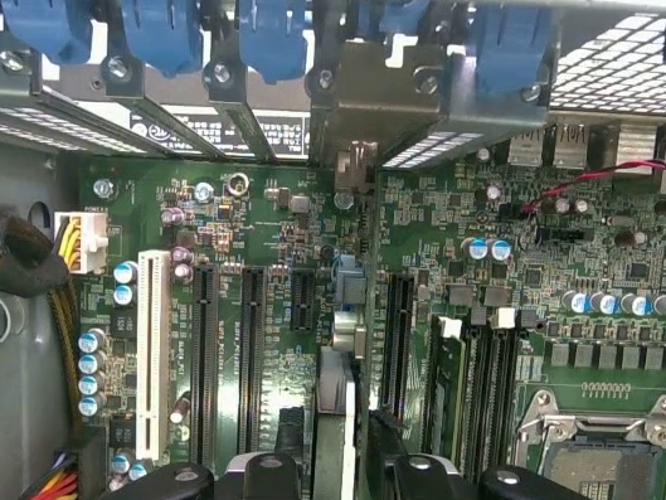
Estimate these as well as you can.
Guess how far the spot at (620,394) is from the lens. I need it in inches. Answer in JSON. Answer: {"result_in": 8.7}
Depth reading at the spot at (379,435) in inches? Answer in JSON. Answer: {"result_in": 5.3}
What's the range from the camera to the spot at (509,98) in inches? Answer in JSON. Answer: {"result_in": 3.9}
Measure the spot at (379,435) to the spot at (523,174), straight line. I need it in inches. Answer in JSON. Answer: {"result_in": 5.1}
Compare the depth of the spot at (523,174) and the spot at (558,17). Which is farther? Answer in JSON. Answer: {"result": "spot at (523,174)"}
